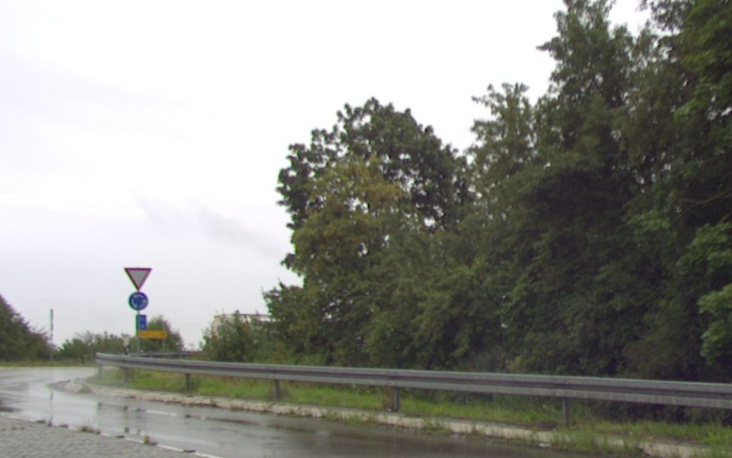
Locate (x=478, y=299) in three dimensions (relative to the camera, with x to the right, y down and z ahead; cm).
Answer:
(280, 169, 2044)

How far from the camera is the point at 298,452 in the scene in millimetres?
16879

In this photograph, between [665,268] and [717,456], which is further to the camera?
[665,268]

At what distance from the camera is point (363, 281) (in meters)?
26.8

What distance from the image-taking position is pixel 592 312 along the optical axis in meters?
16.2

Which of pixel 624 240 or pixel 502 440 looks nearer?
pixel 502 440

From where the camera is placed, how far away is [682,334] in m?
13.5

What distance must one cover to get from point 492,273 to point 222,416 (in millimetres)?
10287

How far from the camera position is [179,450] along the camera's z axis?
916 cm

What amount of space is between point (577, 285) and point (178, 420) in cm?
1041

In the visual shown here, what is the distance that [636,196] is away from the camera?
15942 millimetres

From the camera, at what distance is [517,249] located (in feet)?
67.4

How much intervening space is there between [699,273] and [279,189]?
26.1 meters

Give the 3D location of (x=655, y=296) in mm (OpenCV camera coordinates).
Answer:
(5799, 1276, 16037)

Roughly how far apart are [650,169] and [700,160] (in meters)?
2.14

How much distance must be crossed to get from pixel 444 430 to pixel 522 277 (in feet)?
27.7

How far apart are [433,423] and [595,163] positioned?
6.45 m

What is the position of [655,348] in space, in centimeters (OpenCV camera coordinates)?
(519, 205, 1423)

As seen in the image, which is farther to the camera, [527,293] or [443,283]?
[443,283]

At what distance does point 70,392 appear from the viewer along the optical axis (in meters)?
26.1

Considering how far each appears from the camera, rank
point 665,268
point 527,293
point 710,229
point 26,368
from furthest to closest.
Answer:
1. point 26,368
2. point 527,293
3. point 665,268
4. point 710,229

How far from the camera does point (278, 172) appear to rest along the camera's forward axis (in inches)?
1490

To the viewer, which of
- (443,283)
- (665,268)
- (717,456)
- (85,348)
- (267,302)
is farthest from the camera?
(85,348)
